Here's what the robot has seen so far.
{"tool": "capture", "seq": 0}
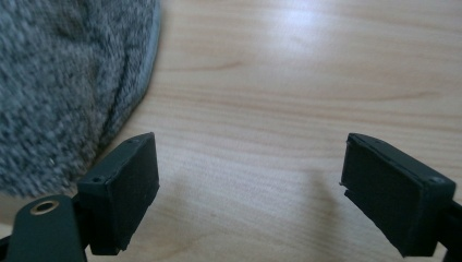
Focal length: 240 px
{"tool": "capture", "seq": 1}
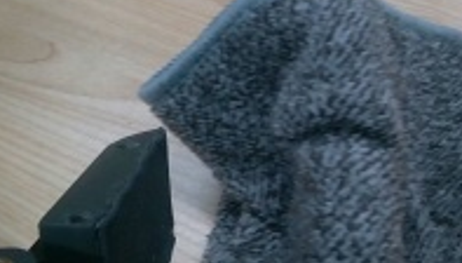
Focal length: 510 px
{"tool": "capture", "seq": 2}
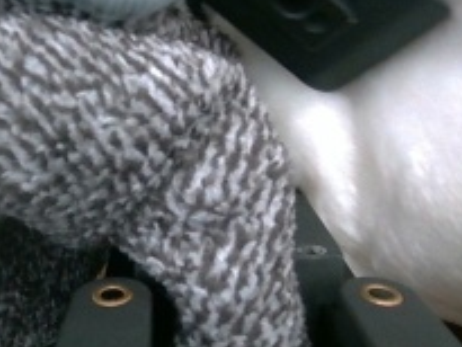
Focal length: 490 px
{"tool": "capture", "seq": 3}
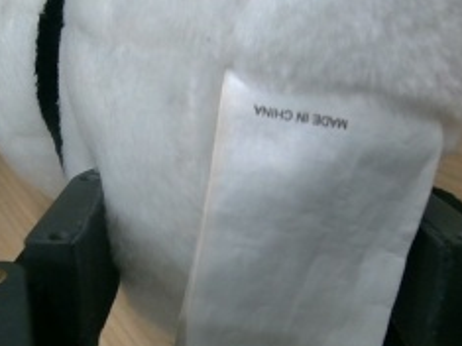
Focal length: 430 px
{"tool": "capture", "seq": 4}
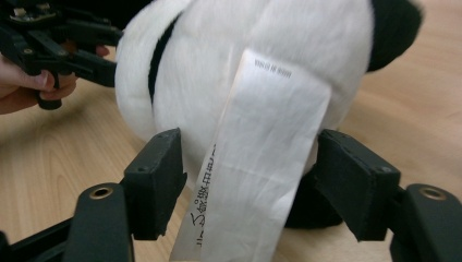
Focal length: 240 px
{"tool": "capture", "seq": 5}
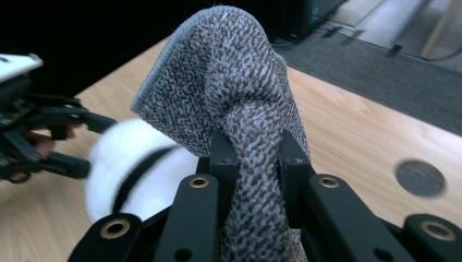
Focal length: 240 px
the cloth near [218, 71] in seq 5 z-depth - 0.09 m
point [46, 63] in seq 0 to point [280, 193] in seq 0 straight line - 0.12 m
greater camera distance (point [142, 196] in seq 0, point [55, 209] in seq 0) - point [142, 196] in seq 0
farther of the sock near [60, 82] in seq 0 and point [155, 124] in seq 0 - point [155, 124] in seq 0
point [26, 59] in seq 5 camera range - 0.24 m
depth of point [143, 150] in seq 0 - 0.08 m
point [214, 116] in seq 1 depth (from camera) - 0.14 m
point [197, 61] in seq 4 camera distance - 0.11 m
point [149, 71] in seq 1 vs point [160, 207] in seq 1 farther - point [149, 71] in seq 1
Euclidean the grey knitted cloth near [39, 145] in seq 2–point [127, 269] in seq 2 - 0.03 m
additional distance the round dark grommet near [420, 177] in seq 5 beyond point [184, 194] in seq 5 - 0.21 m
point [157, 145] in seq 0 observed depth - 0.13 m
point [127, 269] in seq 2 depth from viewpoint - 0.08 m
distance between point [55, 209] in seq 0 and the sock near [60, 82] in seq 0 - 0.06 m
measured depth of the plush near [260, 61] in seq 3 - 0.06 m
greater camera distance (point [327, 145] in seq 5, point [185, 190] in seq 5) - point [327, 145] in seq 5
